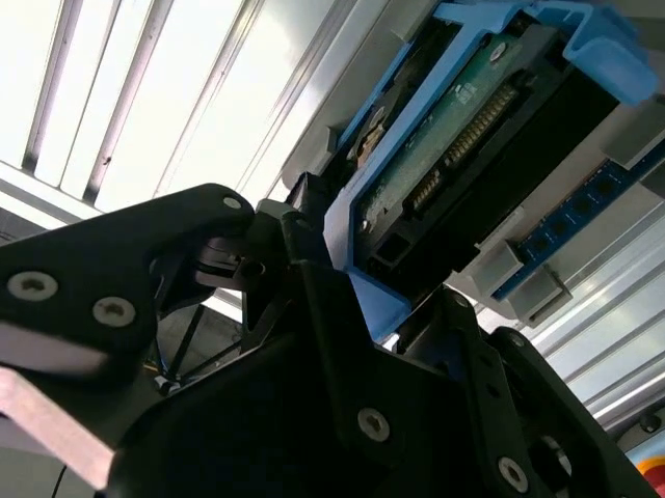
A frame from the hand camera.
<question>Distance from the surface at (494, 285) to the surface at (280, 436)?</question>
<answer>The direct distance between the surface at (280, 436) and the surface at (494, 285) works out to 23.1 cm.</answer>
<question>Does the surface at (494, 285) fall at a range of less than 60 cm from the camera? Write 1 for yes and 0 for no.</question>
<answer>1</answer>
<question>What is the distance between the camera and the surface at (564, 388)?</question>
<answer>From the viewpoint of this photo, the surface at (564, 388) is 10.2 cm away.</answer>
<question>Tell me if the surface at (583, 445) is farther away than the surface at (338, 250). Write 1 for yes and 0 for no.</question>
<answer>0</answer>
